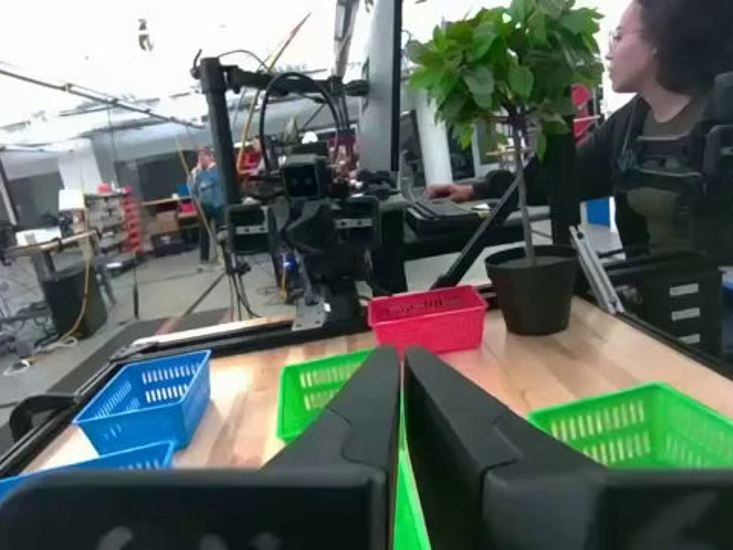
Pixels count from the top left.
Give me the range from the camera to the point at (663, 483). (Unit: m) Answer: about 0.035 m
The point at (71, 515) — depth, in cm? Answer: about 3.5 cm
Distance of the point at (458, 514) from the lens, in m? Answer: about 0.066 m
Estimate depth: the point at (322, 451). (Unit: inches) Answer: about 2.4 in
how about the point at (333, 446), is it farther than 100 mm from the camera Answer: no
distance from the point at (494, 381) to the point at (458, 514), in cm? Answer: about 55.2 cm
